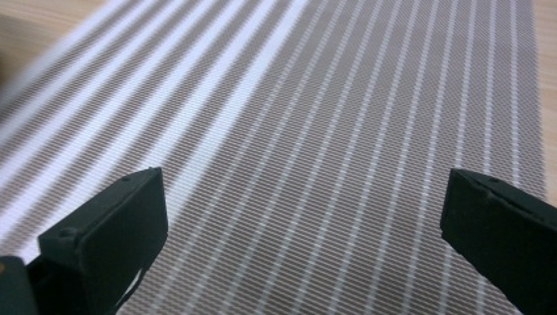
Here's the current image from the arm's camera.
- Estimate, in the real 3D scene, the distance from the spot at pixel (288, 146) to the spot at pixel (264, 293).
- Somewhere around 7.2 centimetres.
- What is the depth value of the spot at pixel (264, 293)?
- About 11.7 centimetres from the camera.
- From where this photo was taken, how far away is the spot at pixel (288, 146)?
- About 15.2 centimetres from the camera.
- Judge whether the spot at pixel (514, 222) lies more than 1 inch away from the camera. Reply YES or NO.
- YES
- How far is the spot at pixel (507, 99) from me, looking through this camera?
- 16.1 centimetres or so.
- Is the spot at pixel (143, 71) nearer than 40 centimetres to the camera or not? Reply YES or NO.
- YES
